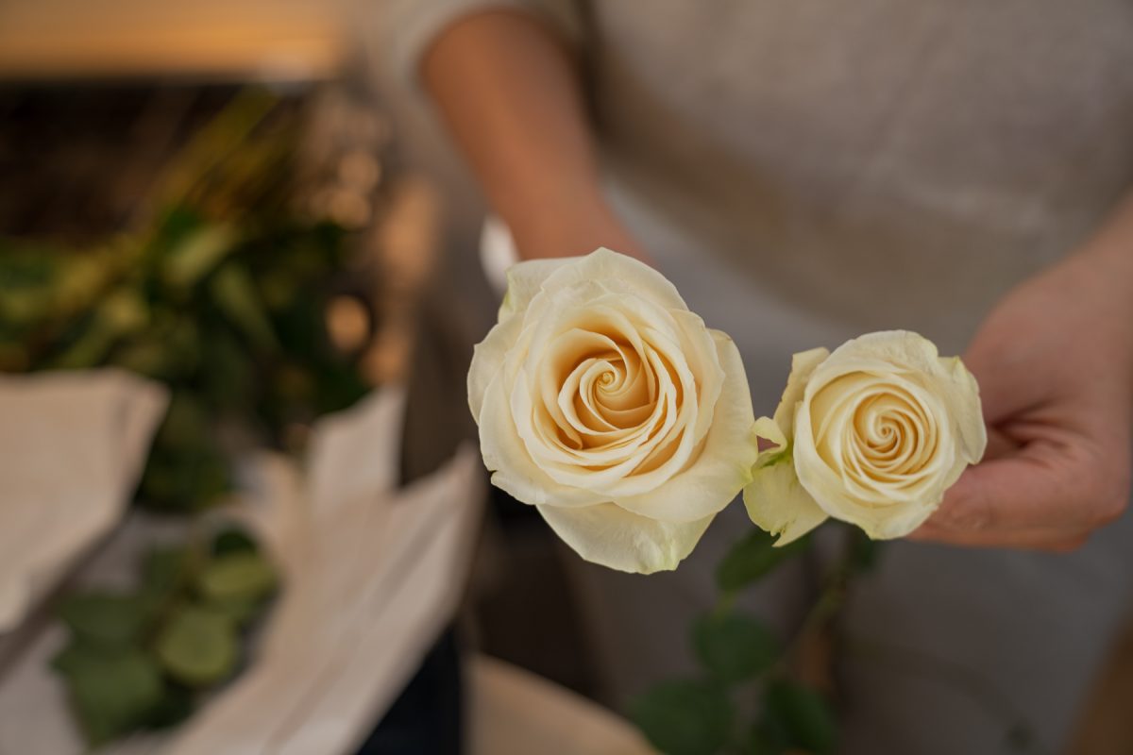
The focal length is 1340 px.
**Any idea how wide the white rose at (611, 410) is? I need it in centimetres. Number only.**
6.8

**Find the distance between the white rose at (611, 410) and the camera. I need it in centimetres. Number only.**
33.9

